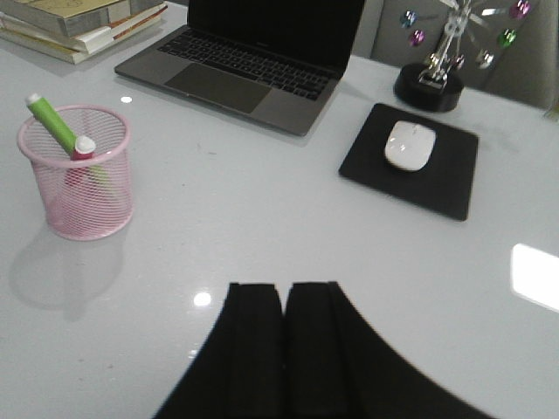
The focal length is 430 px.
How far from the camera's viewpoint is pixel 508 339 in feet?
1.324

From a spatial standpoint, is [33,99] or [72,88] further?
[72,88]

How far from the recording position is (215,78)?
0.654m

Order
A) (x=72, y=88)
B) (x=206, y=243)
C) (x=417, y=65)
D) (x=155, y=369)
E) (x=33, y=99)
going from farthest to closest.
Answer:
(x=417, y=65) > (x=72, y=88) > (x=206, y=243) > (x=33, y=99) > (x=155, y=369)

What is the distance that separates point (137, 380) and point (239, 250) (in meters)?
0.152

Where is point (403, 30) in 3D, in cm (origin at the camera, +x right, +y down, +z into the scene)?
(25.9, -34.4, 88.4)

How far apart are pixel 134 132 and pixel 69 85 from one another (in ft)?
0.465

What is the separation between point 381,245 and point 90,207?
294 millimetres

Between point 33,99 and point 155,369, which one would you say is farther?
point 33,99

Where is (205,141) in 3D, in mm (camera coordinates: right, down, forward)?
(-92, -75, 554)

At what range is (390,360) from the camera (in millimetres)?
79

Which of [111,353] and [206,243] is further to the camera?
[206,243]

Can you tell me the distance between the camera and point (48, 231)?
417 millimetres

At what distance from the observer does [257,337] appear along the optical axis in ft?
0.293

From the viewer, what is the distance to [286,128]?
58.8cm

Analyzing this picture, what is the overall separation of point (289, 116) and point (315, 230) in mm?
209

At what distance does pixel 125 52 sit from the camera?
0.698 m

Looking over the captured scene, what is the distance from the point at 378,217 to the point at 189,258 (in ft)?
0.723

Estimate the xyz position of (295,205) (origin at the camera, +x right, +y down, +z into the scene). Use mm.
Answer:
(21, 7, 493)

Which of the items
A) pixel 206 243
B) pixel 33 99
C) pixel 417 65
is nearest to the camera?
pixel 33 99

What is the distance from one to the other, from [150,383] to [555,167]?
613 millimetres

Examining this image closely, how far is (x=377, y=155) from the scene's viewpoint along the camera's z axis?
58.3cm

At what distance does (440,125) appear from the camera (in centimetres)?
66.7
